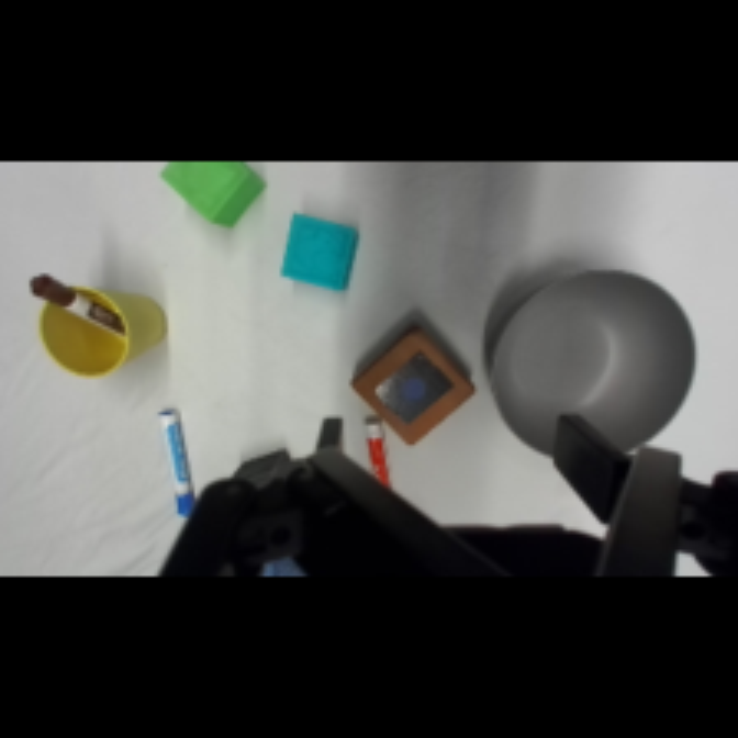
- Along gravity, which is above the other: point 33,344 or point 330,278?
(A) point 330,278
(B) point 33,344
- (A)
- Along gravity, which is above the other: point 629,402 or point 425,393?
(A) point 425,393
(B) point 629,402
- (A)
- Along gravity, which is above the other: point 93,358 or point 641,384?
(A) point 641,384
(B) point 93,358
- (B)
